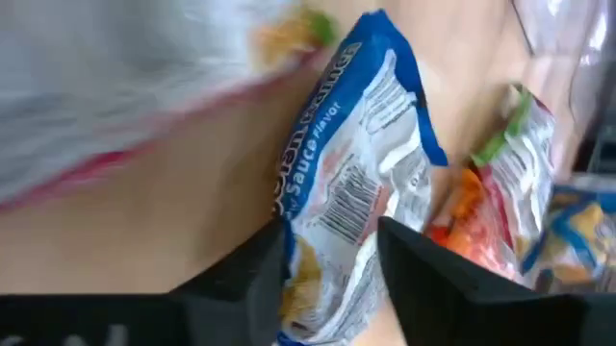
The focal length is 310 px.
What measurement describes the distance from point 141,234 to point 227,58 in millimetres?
67

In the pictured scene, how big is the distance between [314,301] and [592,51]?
0.583m

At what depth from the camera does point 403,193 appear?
12.9 centimetres

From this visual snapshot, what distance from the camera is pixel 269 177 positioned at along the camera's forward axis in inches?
5.30

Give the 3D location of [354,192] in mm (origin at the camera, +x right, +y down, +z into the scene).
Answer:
(17, 6, 108)

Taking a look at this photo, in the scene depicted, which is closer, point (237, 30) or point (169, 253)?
point (237, 30)

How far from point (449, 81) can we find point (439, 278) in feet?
0.607

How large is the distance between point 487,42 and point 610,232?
292 millimetres

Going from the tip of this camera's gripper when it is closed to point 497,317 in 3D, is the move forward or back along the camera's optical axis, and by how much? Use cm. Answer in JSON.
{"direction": "back", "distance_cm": 5.8}

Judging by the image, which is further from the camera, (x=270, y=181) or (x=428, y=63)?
(x=428, y=63)

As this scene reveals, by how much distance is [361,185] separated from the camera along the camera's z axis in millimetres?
110

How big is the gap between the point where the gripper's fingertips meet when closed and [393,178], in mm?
31

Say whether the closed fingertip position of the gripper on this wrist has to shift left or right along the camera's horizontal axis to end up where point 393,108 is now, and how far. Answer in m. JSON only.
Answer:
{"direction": "right", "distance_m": 0.022}

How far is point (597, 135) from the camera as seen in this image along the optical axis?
0.511 metres

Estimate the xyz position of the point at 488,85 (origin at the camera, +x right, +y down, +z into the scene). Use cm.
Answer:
(15.1, -7.4, 25.6)

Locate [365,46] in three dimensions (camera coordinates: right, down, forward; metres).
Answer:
(0.020, -0.044, 0.107)

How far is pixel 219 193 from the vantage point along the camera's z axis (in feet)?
0.400

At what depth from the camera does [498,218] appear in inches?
9.45

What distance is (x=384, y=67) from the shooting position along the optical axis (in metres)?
0.112

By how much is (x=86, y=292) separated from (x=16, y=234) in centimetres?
2.7

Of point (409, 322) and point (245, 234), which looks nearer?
point (409, 322)

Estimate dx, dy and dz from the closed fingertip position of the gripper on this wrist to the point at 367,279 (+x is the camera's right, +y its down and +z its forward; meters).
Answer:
(0.012, 0.021, 0.007)

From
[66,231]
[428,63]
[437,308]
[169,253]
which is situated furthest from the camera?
[428,63]

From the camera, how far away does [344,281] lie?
105mm

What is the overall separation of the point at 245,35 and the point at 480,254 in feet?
0.717

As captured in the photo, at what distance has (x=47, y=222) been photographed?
89 mm

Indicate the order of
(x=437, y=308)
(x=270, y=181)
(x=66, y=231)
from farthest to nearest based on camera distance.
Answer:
1. (x=270, y=181)
2. (x=66, y=231)
3. (x=437, y=308)
